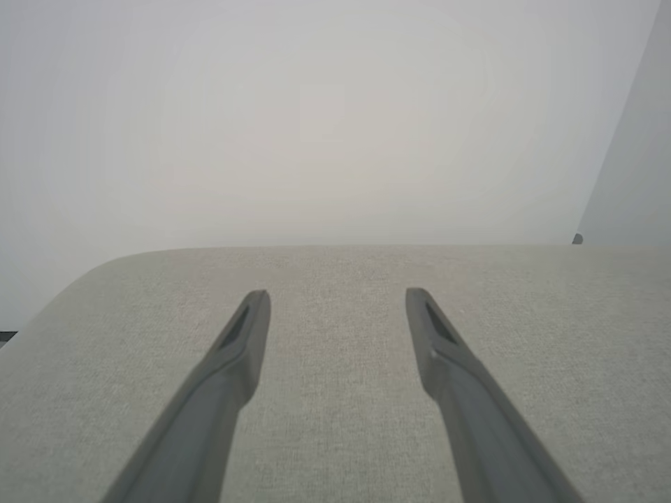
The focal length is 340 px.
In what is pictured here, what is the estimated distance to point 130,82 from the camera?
591 mm

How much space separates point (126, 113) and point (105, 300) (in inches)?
15.94

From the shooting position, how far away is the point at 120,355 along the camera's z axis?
1.006 feet

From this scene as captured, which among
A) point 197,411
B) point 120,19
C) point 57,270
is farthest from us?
point 57,270

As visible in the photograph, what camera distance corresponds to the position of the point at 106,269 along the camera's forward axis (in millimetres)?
467

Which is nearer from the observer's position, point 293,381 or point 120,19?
point 293,381

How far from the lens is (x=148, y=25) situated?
54.5cm

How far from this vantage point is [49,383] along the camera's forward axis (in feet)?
0.938

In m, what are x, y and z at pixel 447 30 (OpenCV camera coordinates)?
(0.189, -0.373, 0.551)

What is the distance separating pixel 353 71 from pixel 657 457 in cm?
61.2

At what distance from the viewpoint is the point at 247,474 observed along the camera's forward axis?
0.699 ft

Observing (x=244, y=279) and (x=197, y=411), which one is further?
(x=244, y=279)

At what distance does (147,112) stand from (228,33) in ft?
0.679

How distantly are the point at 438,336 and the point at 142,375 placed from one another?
0.929 ft

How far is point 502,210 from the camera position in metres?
0.713

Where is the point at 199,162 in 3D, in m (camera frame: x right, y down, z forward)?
(-0.263, -0.174, 0.664)

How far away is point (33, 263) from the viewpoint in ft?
2.556

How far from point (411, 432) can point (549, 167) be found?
65.0cm

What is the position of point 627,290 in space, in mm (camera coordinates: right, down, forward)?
(322, 43, 362)

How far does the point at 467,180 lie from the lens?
0.681m

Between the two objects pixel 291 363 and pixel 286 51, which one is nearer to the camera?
pixel 291 363

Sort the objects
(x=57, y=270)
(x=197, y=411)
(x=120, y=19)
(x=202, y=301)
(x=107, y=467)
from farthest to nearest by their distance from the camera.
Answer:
(x=57, y=270) → (x=120, y=19) → (x=202, y=301) → (x=107, y=467) → (x=197, y=411)

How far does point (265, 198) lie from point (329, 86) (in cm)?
24.9
